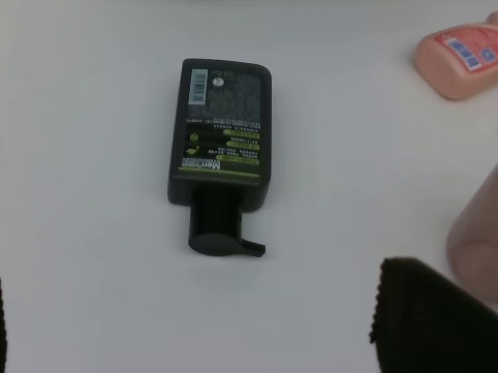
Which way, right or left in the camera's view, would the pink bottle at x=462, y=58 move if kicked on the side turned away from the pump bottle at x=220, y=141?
left
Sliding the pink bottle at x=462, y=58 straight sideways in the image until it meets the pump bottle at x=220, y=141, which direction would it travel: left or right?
left
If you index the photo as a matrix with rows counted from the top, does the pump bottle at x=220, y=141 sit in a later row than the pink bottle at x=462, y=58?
yes
